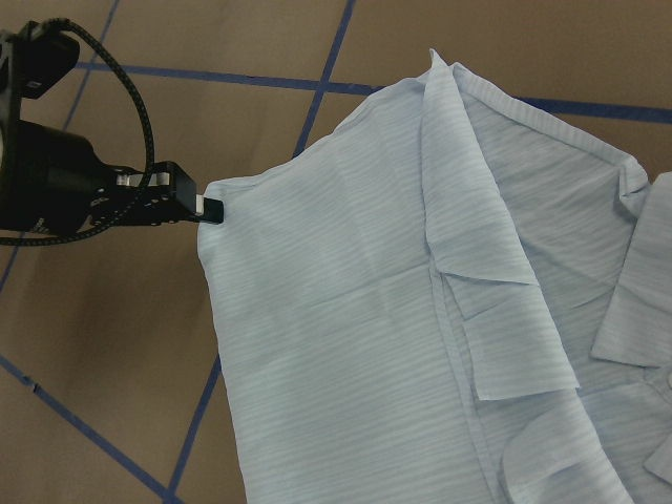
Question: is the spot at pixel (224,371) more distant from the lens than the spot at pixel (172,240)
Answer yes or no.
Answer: no

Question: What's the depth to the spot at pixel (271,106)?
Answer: 47.1 centimeters

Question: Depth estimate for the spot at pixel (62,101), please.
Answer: 65.9 centimeters

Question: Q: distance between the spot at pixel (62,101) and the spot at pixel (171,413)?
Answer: 47.0 centimeters

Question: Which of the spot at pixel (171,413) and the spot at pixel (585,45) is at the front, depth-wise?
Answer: the spot at pixel (585,45)

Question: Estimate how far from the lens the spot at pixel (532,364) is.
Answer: 30.9 centimeters

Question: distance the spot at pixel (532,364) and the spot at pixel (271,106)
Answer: 32.7 centimeters

